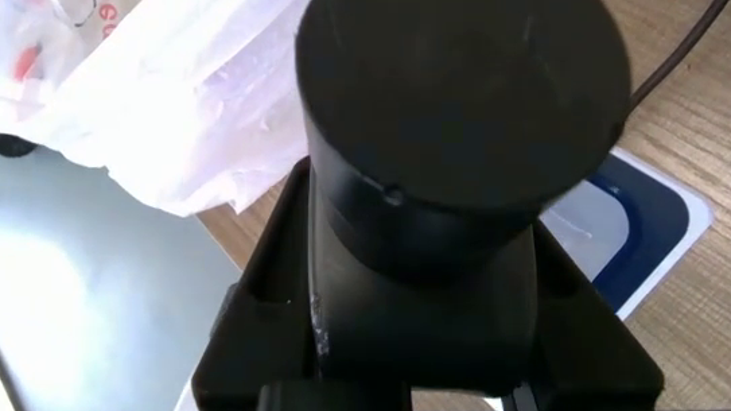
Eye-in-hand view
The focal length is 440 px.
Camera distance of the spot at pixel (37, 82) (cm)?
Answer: 26.4 centimeters
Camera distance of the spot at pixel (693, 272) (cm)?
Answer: 18.9 centimeters
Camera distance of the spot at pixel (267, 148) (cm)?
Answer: 25.0 centimeters
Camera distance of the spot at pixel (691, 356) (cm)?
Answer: 18.7 centimeters
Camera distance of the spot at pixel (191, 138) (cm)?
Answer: 24.1 centimeters
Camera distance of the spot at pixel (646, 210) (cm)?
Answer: 14.4 centimeters
